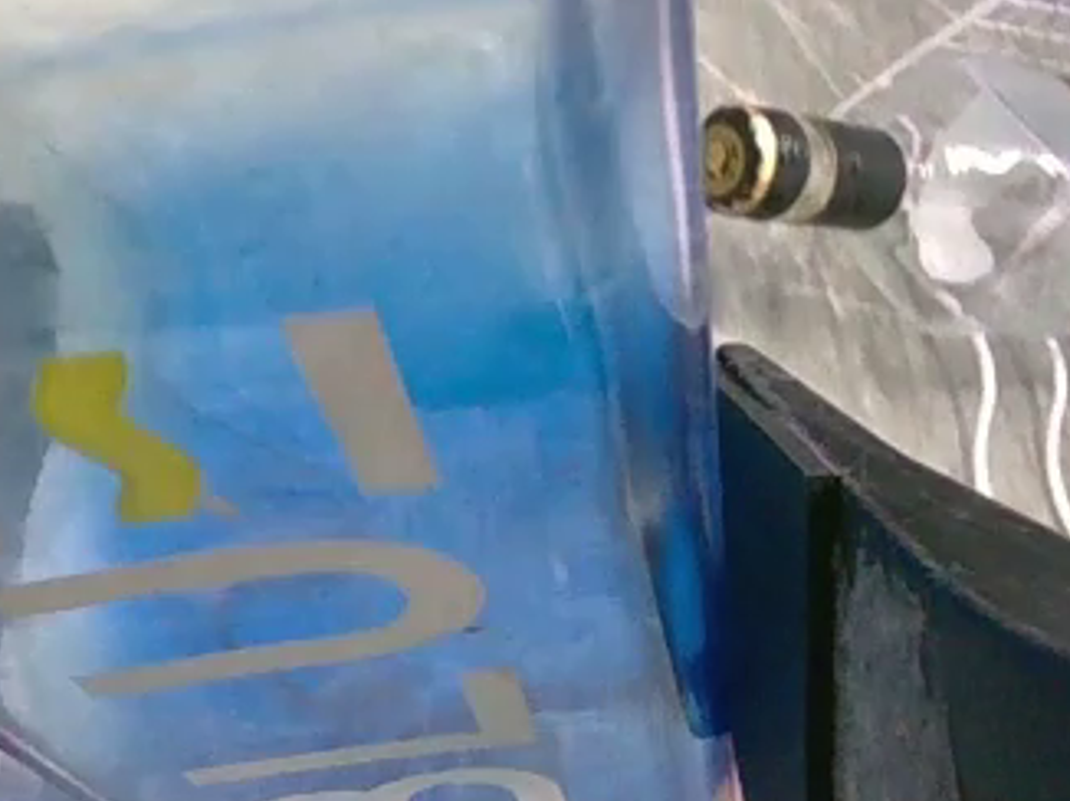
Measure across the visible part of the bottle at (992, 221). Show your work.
Physical size ~ 8.5 cm
Opposite edges: (982, 328), (1009, 61)
Size in the image = sqrt((1009 - 982)**2 + (328 - 61)**2) = 268 px
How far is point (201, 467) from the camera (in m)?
0.074
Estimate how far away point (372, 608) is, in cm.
8.7
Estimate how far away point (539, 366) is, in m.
0.069
